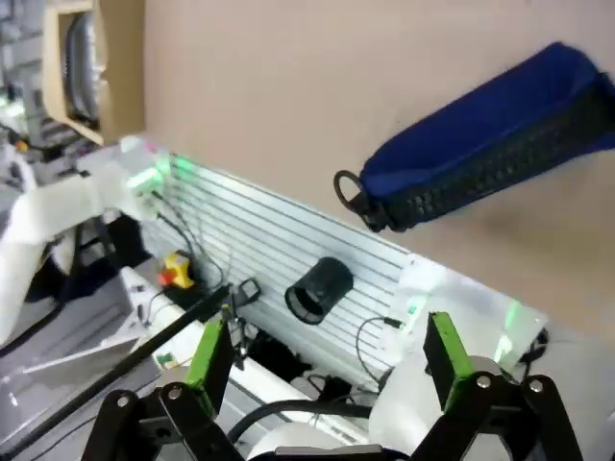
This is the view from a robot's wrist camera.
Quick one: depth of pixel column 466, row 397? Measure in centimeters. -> About 8.8 centimeters from the camera.
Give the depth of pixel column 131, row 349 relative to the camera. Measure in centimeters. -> Somewhere near 84.4 centimeters.
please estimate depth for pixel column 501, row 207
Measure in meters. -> I'd estimate 0.280 meters.
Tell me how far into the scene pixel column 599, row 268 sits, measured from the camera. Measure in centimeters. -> 23.9 centimeters or so.
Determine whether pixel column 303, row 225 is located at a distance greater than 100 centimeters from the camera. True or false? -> False.
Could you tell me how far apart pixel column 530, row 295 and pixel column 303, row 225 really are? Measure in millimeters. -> Somewhere around 420 millimeters.
